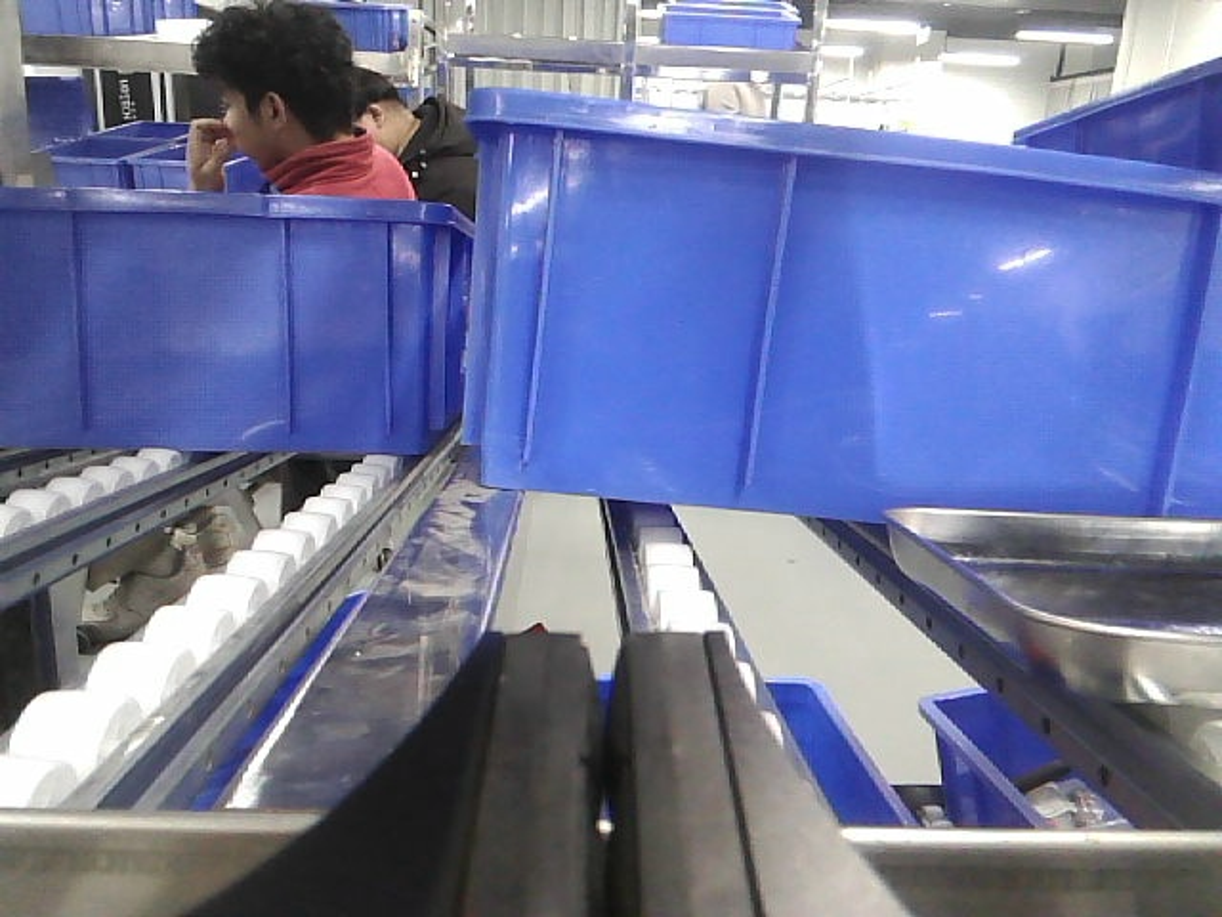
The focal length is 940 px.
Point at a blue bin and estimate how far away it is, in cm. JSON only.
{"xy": [260, 323], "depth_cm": 65.3}
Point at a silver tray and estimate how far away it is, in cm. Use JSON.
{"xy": [1110, 600], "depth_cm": 37.8}
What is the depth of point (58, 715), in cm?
26.8
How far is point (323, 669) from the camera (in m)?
0.28
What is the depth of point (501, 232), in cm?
40.6
